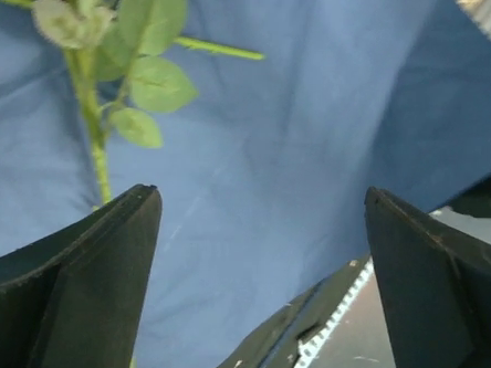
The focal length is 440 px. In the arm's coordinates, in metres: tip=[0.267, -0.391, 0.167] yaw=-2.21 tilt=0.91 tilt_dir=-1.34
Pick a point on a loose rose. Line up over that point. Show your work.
Loose rose: pixel (87, 121)
Going straight down, the gripper lands at: (117, 131)
Gap right in the image ≈ -0.015 m
Gap up in the image ≈ 0.008 m
Image right, in the arm's axes = (cos(yaw), sin(yaw)) = (cos(-2.21), sin(-2.21)) = (-0.597, -0.803)
Image up, in the arm's axes = (-sin(yaw), cos(yaw)) = (0.803, -0.597)
Move = gap right × image right + gap up × image up = -0.015 × (-0.597, -0.803) + 0.008 × (0.803, -0.597) = (0.015, 0.007) m
New position = tip + move = (0.267, -0.391) + (0.015, 0.007) = (0.282, -0.384) m
Distance to move = √(0.015² + 0.007²) = 0.017 m
Lined up before moving (within 0.02 m)? 0.017 < 0.02, so yes
